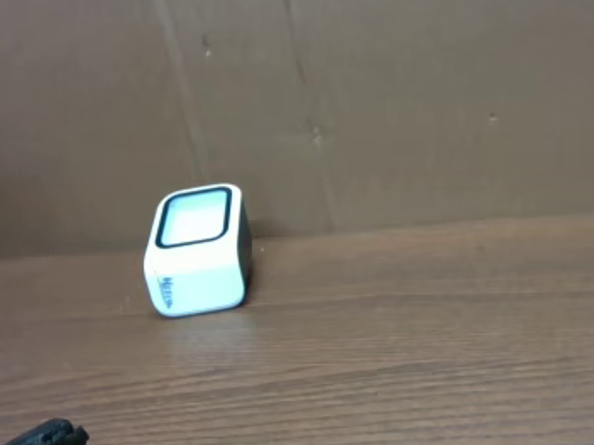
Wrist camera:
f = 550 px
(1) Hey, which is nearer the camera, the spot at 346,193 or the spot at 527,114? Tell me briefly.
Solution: The spot at 527,114, by the look of it.
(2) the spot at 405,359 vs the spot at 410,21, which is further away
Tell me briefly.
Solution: Probably the spot at 410,21.
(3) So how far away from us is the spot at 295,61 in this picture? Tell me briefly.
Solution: 59.4 cm from the camera.
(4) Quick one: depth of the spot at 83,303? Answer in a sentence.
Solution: I'd estimate 61.8 cm.
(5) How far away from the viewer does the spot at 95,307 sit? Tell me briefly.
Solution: 60.3 cm.
